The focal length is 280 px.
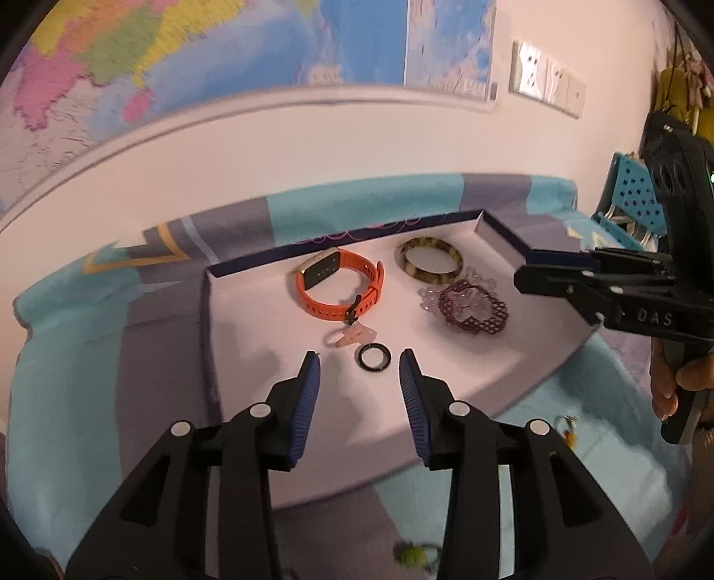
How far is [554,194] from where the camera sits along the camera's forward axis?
426 millimetres

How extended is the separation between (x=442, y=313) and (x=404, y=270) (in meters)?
0.06

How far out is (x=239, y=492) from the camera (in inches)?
1.77

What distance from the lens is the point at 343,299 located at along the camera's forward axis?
221mm

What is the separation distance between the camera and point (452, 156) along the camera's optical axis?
12.73 inches

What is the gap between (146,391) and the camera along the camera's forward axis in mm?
148

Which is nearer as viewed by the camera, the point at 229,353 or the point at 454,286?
the point at 229,353

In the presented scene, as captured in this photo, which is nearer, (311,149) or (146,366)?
(146,366)

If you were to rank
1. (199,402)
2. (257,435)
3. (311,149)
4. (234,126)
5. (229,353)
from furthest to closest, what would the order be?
1. (311,149)
2. (234,126)
3. (229,353)
4. (199,402)
5. (257,435)

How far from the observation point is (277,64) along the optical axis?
0.603 feet

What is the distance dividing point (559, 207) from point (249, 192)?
0.57 meters

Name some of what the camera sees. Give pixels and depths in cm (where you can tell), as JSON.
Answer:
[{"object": "white tray", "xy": [249, 321], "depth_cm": 20.1}, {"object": "black ring", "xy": [374, 357]}]

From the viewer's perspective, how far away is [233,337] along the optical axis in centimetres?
18.9

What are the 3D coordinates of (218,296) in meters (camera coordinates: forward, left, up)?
(0.213, 0.119, -0.007)

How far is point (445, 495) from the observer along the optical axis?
11.8 cm

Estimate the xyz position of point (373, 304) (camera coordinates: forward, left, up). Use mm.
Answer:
(216, -12, -13)

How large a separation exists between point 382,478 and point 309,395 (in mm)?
59

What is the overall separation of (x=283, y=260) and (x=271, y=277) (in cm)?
1.8
